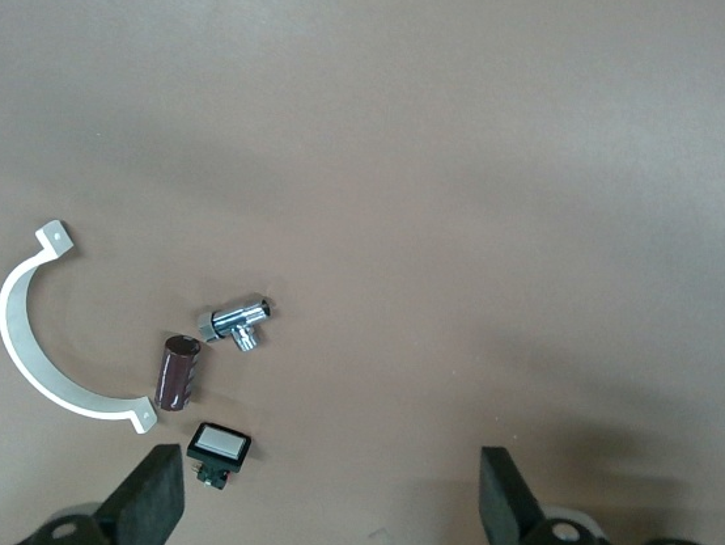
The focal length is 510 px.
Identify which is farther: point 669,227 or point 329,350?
point 329,350

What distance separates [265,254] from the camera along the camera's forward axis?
1.341ft

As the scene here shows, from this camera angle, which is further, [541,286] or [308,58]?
[541,286]

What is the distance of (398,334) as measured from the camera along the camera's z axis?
42.2cm

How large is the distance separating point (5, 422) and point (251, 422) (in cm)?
25.3

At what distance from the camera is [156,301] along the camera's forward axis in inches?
17.06

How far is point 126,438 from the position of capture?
48.8 cm

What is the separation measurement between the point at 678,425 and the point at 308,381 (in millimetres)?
320

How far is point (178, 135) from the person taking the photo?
383 millimetres

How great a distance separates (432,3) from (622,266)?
23.5 centimetres

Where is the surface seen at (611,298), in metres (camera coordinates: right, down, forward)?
(0.195, 0.020, 0.394)

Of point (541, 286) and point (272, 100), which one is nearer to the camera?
point (272, 100)

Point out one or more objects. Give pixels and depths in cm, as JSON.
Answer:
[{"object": "black switch", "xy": [220, 448], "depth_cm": 45.0}, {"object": "brown cylinder", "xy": [176, 374], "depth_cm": 42.6}, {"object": "metal fitting", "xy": [241, 321], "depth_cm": 41.2}, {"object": "white curved clamp", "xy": [17, 329], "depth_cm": 44.2}]

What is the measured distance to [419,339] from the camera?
42.2 centimetres

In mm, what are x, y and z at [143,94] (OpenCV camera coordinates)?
(-162, -131, 375)

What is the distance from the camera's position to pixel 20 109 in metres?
0.39

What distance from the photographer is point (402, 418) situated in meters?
0.45

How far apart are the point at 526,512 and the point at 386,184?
11.52 inches
